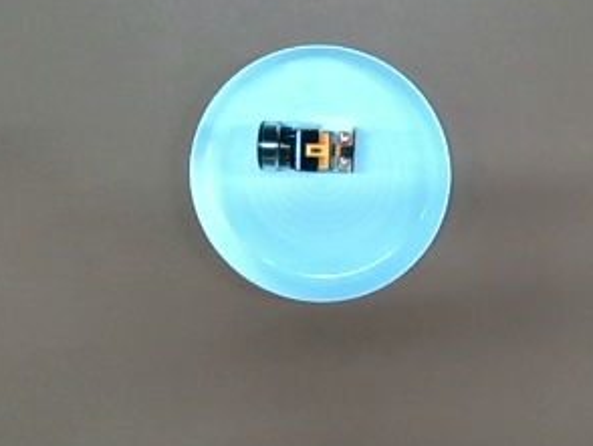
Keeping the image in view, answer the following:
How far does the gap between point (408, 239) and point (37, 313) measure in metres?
0.29

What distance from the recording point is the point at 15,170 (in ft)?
1.95

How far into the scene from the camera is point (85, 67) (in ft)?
1.88

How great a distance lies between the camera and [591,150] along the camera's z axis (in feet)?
1.82

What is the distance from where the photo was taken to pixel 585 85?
54.6 cm

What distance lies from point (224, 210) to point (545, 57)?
0.844ft

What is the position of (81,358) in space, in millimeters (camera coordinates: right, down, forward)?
(-164, 105, 623)

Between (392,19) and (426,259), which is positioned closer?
(392,19)

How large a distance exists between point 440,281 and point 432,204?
0.209 ft

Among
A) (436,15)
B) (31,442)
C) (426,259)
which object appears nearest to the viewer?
(436,15)

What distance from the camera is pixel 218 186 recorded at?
57.7 centimetres

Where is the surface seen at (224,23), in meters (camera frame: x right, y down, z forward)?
(-0.049, -0.141, 0.559)

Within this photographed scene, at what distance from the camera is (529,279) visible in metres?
0.58

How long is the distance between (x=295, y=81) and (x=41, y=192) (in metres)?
0.20

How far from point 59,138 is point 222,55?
0.13 metres

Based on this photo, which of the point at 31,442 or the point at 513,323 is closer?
the point at 513,323

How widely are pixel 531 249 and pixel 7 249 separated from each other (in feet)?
1.29

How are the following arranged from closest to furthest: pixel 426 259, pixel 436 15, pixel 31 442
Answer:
pixel 436 15, pixel 426 259, pixel 31 442

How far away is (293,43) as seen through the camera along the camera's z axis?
0.56 metres

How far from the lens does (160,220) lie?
594 mm

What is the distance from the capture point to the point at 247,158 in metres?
0.57

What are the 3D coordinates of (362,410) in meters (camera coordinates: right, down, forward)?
(0.053, 0.148, 0.615)
